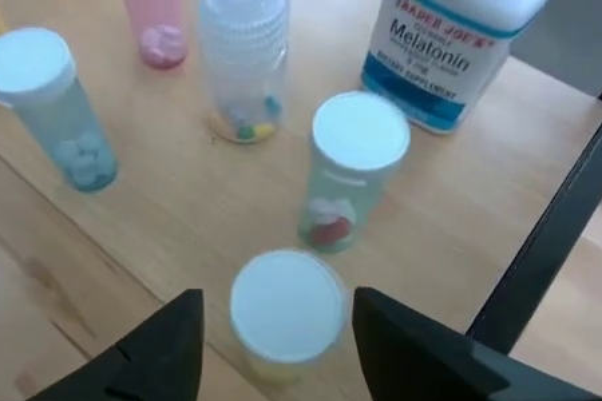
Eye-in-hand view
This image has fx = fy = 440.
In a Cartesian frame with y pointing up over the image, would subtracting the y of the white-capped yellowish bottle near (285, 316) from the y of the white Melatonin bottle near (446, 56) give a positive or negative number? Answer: positive
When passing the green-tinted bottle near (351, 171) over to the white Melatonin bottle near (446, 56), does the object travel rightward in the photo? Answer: yes
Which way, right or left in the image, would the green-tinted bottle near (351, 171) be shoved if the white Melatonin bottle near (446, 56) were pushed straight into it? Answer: left
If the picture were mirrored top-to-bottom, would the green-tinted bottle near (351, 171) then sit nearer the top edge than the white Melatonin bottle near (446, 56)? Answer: yes
